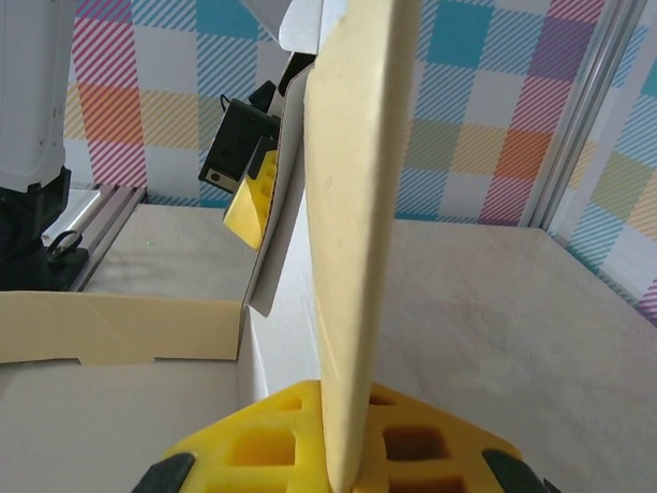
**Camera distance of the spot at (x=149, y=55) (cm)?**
61.2 cm

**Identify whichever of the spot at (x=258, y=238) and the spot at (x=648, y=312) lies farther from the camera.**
the spot at (x=648, y=312)

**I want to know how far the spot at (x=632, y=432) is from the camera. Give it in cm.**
38.6 cm

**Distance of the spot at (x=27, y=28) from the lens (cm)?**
29.5 cm

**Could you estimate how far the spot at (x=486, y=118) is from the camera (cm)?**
71.8 cm

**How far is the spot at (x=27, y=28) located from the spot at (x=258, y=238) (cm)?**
24.1 cm

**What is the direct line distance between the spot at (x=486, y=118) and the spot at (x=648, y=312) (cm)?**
38.4 cm

